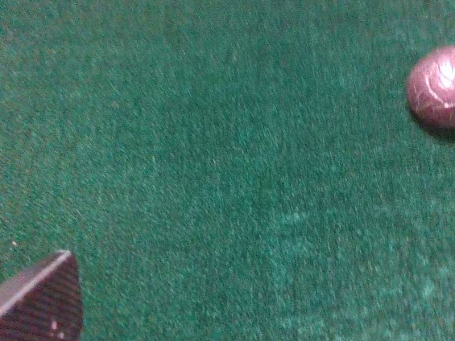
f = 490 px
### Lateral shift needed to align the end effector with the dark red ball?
13.3 cm to the right

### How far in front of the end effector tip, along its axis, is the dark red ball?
24.6 cm

